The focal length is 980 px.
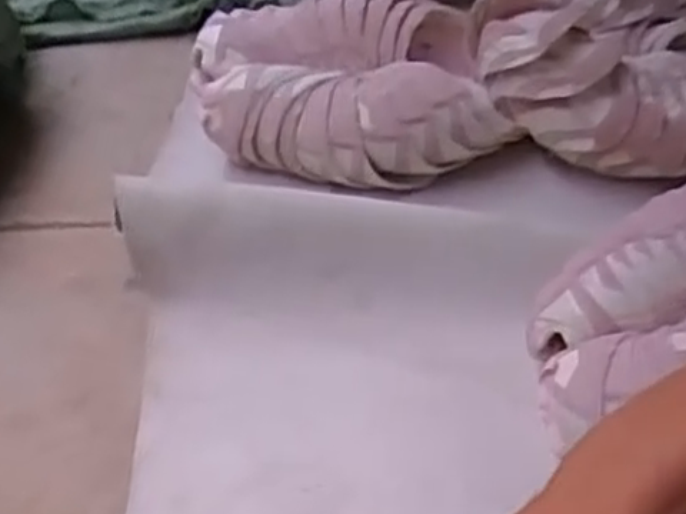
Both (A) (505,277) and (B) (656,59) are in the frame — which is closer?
(A) (505,277)

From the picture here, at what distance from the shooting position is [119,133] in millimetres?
1473

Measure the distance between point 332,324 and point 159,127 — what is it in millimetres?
551

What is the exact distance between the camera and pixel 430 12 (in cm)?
142.5

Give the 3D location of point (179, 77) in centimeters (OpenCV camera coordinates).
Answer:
(-25.6, -28.4, 158.7)

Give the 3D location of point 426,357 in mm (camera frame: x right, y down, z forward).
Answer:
(89, 107, 1050)

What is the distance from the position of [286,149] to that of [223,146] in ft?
0.33

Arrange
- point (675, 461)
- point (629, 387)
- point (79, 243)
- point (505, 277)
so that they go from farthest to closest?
point (79, 243), point (505, 277), point (629, 387), point (675, 461)

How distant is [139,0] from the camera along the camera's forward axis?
1.72m

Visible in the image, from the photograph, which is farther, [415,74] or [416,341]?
[415,74]

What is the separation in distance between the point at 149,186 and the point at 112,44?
1.765ft

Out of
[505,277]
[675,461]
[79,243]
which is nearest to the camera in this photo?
[675,461]

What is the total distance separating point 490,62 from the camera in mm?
1318

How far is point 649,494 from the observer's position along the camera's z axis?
0.29 metres

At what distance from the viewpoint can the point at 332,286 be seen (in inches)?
43.31

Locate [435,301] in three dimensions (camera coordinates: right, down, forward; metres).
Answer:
(0.102, 0.050, 1.082)

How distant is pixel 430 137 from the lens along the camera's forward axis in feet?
4.08

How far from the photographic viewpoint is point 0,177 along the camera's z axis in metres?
1.33

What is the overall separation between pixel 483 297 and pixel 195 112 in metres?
0.49

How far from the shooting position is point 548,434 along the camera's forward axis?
3.268ft

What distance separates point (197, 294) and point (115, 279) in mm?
121

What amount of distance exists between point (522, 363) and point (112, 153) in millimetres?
702
